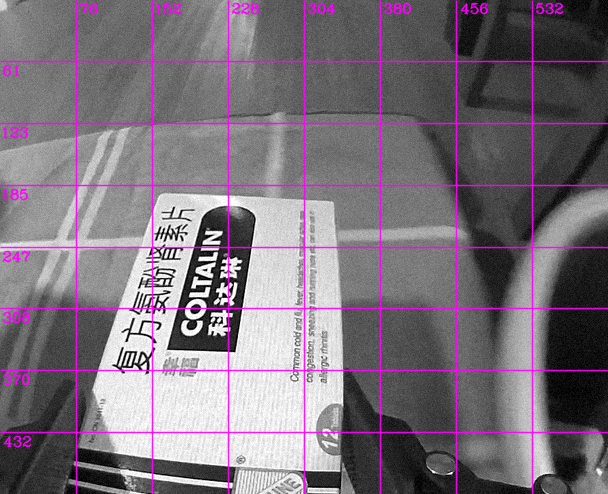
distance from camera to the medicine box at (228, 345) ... 113 mm
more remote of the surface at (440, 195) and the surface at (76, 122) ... the surface at (76, 122)
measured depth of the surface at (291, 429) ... 97 mm
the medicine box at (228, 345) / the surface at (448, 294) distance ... 137 mm
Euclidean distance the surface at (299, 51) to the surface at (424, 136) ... 638 mm
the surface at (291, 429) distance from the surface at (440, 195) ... 193 mm
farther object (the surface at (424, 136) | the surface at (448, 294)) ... the surface at (424, 136)
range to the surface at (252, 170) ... 264 mm
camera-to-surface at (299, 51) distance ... 827 mm
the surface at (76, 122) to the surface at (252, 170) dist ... 624 mm
